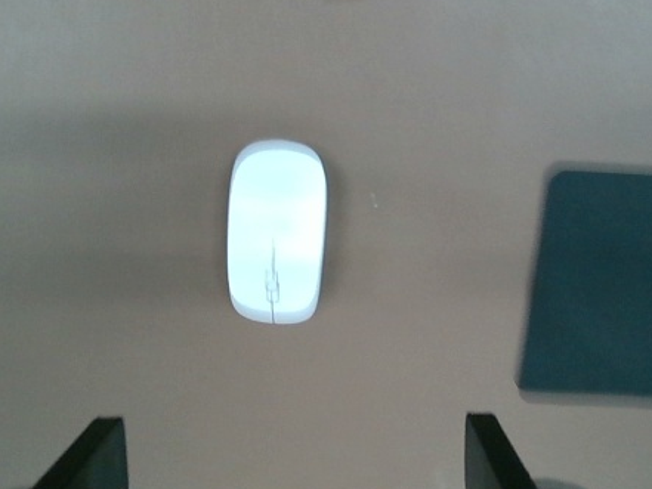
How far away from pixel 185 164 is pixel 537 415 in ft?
0.96

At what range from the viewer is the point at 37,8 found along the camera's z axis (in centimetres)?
32.6

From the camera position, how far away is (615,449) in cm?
41.1

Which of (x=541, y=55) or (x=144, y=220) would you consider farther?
(x=144, y=220)

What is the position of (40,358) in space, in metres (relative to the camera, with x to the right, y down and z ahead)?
(-0.196, 0.078, 0.400)

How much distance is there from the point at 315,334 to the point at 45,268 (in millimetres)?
183

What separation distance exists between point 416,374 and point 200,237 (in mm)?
172

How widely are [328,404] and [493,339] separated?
0.12m

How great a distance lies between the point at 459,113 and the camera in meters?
0.34

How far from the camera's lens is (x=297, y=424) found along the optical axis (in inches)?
16.19

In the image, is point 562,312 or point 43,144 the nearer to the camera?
point 43,144

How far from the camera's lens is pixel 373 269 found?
1.224 feet

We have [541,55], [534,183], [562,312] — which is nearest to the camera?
[541,55]

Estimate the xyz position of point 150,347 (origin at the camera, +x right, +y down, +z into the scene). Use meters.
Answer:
(-0.119, 0.070, 0.395)

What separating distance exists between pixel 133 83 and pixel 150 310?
0.487 ft

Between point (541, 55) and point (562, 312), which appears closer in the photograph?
point (541, 55)

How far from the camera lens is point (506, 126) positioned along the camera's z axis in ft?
1.12

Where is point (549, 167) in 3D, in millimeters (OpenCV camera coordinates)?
(137, -47, 348)

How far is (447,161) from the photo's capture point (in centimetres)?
34.9

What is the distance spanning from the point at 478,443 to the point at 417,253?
238 millimetres

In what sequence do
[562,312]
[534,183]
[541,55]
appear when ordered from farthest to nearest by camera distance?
[562,312]
[534,183]
[541,55]

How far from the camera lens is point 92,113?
34.5 centimetres

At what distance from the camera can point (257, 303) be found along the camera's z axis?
1.217 ft
